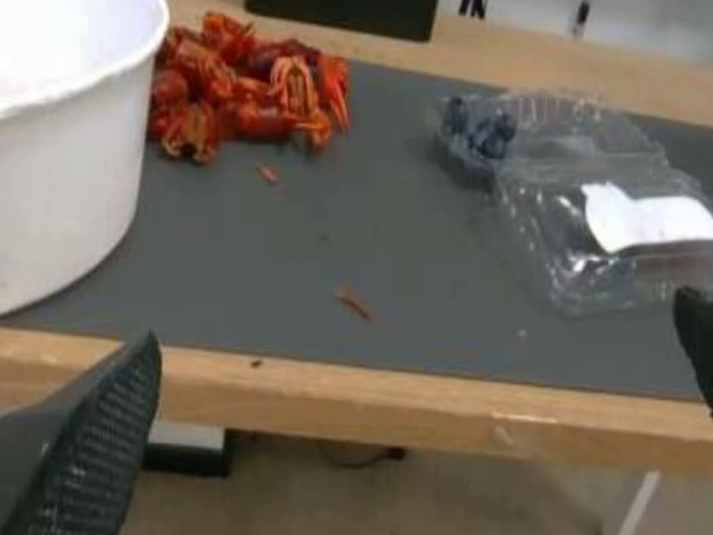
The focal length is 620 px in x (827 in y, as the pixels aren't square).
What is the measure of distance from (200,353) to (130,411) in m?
0.201

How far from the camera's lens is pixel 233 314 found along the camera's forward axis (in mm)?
328

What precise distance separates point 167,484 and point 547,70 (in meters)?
0.901

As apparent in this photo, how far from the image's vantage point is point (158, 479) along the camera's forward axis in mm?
1211

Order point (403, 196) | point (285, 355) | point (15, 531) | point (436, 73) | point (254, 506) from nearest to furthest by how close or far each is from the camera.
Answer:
point (15, 531) → point (285, 355) → point (403, 196) → point (436, 73) → point (254, 506)

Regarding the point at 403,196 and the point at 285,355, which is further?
the point at 403,196

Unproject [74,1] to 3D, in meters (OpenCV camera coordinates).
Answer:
(-0.181, -0.128, 0.397)

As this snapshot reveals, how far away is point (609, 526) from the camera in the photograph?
50.92 inches

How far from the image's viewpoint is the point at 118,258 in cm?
34.2

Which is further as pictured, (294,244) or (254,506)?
(254,506)

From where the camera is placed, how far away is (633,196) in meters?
0.454

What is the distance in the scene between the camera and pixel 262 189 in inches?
16.76

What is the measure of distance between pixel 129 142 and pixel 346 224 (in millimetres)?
147

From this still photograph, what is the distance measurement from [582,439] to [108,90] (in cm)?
26.3

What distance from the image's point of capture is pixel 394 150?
509mm

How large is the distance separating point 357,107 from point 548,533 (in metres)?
0.985

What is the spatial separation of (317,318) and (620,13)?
3290 millimetres

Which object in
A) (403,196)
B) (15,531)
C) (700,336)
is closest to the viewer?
(15,531)

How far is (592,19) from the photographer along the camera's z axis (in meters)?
3.160

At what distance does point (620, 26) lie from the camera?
3.181m

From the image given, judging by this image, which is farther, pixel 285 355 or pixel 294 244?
pixel 294 244

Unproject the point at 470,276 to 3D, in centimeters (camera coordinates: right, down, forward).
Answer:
(7.2, 0.5, 39.3)

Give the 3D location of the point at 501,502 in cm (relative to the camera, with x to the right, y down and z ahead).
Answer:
(31.1, 38.0, 132.1)
